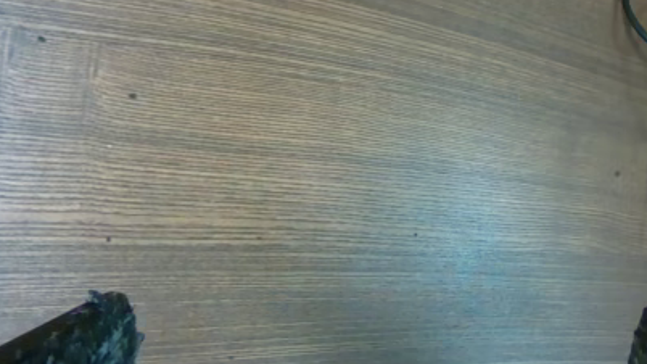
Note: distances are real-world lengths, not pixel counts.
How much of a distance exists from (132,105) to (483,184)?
0.771 ft

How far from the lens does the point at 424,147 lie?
13.76 inches

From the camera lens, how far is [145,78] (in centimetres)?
28.6

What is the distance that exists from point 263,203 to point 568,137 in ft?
0.826

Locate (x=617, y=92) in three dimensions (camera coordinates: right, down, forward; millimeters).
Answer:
(253, -76, 417)

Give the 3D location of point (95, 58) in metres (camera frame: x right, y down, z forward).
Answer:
(-0.114, -0.063, 0.276)

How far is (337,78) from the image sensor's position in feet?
1.062

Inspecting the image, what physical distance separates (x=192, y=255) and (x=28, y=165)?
90mm

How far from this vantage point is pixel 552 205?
15.56 inches

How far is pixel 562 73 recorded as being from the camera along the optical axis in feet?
1.286

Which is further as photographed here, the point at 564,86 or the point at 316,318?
the point at 564,86

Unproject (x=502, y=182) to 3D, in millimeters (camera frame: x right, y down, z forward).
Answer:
(133, 1, 376)

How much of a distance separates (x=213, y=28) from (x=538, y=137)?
250 mm

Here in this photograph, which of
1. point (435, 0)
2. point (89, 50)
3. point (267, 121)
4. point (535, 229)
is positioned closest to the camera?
point (89, 50)

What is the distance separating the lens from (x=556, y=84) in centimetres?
39.0

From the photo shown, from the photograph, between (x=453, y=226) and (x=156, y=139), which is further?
(x=453, y=226)

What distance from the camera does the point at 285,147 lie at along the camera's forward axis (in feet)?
1.032

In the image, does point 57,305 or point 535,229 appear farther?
point 535,229

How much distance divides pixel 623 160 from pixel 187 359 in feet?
1.219

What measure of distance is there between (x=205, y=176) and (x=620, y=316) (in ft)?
1.206

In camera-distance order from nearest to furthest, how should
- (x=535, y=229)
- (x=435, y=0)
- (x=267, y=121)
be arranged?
(x=267, y=121) < (x=435, y=0) < (x=535, y=229)

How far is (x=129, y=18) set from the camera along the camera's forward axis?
0.921 ft

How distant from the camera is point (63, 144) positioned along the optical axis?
275 mm
